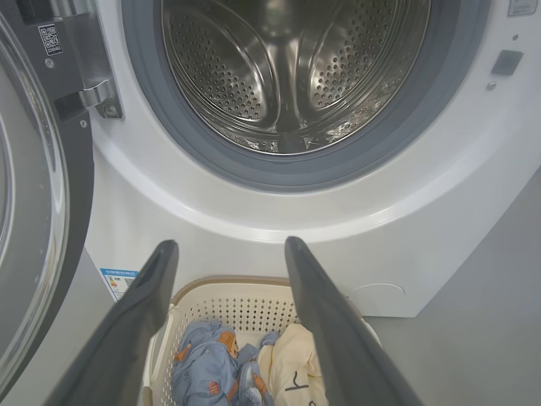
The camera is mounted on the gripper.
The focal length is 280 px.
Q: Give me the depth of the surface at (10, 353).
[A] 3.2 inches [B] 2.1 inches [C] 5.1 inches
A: [C]
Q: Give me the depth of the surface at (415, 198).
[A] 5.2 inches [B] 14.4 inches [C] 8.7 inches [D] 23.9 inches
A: [B]
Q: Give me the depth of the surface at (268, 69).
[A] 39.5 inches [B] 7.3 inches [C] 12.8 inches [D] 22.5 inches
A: [D]
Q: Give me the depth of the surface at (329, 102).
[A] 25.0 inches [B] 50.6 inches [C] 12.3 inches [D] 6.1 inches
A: [A]
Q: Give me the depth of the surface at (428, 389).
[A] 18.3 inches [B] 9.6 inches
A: [A]
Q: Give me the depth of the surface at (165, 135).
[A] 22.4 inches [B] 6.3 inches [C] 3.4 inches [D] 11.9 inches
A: [D]
